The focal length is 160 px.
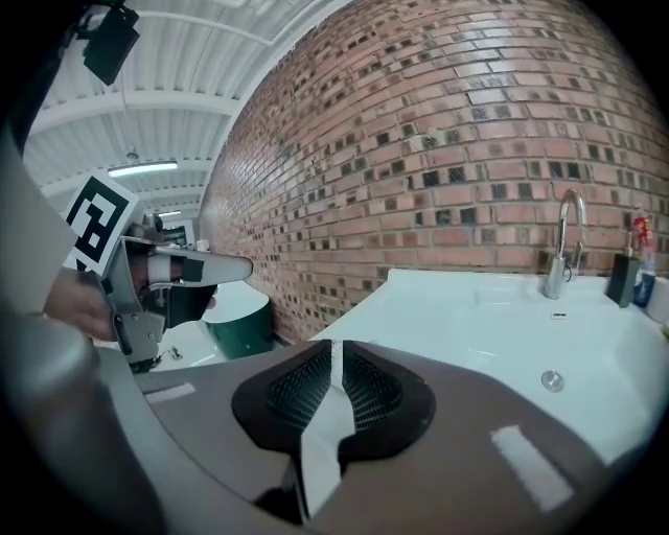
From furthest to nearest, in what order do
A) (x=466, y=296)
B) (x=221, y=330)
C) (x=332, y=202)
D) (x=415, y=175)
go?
(x=221, y=330), (x=332, y=202), (x=415, y=175), (x=466, y=296)

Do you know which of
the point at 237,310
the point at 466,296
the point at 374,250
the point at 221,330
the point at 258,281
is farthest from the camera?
the point at 258,281

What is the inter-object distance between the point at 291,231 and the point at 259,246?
1.645ft

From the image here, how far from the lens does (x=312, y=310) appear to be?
95.3 cm

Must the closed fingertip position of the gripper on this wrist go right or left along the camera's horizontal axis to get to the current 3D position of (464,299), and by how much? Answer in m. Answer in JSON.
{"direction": "right", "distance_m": 0.339}

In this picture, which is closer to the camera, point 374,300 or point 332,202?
point 374,300

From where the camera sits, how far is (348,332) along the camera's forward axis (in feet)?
0.943

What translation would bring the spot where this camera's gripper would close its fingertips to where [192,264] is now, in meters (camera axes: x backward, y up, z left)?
(-0.006, 0.052, 0.122)

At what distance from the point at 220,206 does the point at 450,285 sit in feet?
9.076

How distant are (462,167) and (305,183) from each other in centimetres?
67.2

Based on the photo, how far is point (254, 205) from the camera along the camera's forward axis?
116.5cm

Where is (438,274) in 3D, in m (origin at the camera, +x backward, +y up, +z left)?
(-0.448, -0.033, -0.323)

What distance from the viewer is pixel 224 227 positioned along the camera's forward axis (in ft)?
6.358

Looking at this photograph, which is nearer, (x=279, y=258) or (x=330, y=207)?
(x=330, y=207)

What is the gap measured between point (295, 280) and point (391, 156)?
2.772ft

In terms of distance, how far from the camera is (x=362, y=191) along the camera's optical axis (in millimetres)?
565

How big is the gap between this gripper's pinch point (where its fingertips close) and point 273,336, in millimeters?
1720

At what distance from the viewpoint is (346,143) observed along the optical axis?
55.0 centimetres

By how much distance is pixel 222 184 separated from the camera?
5.789 feet

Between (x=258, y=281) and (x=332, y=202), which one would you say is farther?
(x=258, y=281)

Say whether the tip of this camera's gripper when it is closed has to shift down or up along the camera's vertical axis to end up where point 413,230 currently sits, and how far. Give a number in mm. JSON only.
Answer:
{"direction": "up", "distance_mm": 163}

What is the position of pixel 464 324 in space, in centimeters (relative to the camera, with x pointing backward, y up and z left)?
(-27.4, -13.2, -27.8)

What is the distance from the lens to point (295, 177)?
0.783 m

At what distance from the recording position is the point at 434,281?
434mm

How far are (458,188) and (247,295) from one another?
1.689 m

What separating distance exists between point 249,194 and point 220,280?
1381 mm

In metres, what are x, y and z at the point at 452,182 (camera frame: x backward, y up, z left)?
(-0.370, 0.239, -0.338)
